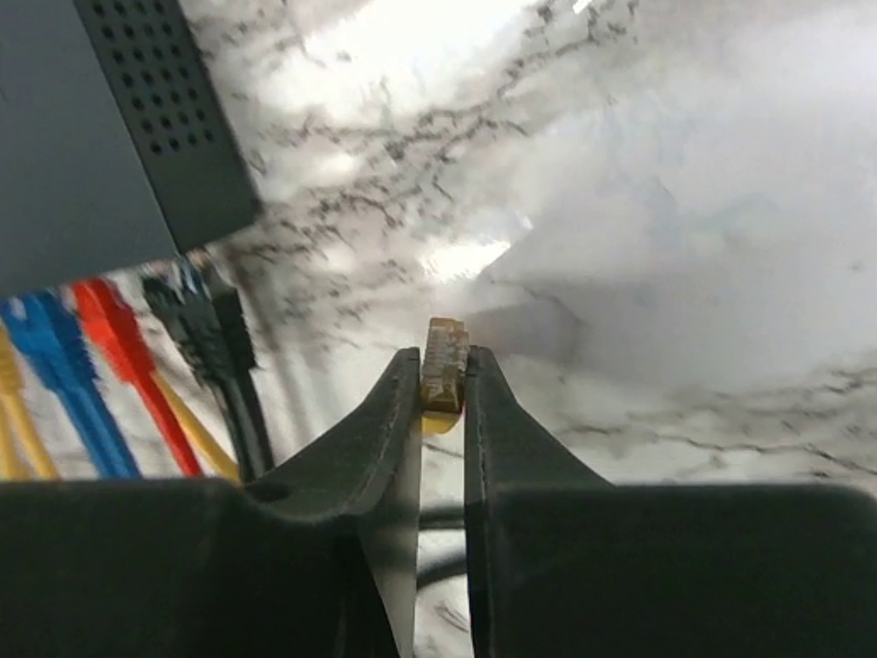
For this image, determine the depth of the yellow plug.
about 0.15 meters

